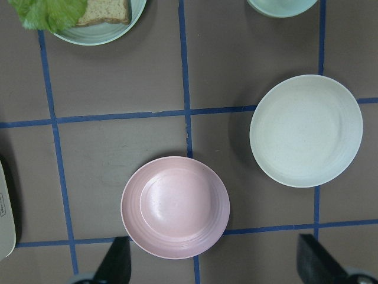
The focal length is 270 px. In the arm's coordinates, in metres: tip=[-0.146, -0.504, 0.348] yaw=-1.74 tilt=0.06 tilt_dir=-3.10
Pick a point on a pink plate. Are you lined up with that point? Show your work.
Pink plate: pixel (174, 206)
Spot straight below the gripper: (195, 142)
Gap right in the picture ≈ -0.040 m
Gap up in the picture ≈ -0.126 m
Picture right, in the arm's axes = (cos(yaw), sin(yaw)) = (cos(-1.74), sin(-1.74)) = (-0.168, -0.986)
Picture up, in the arm's axes = (-sin(yaw), cos(yaw)) = (0.986, -0.168)
Move = gap right × picture right + gap up × picture up = -0.040 × (-0.168, -0.986) + (-0.126) × (0.986, -0.168) = (-0.118, 0.061) m
Target = tip + move = (-0.146, -0.504) + (-0.118, 0.061) = (-0.264, -0.443) m
Length of the move = √((-0.118)² + 0.061²) = 0.133 m
Lined up (within 0.02 m)? 0.133 ≥ 0.02, so no
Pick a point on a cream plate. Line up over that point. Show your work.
Cream plate: pixel (305, 130)
Spot straight below the gripper: (195, 142)
Gap right in the picture ≈ 0.204 m
Gap up in the picture ≈ 0.022 m
Picture right, in the arm's axes = (cos(yaw), sin(yaw)) = (cos(-1.74), sin(-1.74)) = (-0.168, -0.986)
Picture up, in the arm's axes = (-sin(yaw), cos(yaw)) = (0.986, -0.168)
Move = gap right × picture right + gap up × picture up = 0.204 × (-0.168, -0.986) + 0.022 × (0.986, -0.168) = (-0.013, -0.205) m
Target = tip + move = (-0.146, -0.504) + (-0.013, -0.205) = (-0.159, -0.709) m
Length of the move = √((-0.013)² + (-0.205)²) = 0.205 m
Already lined up (within 0.02 m)? 0.205 ≥ 0.02, so no
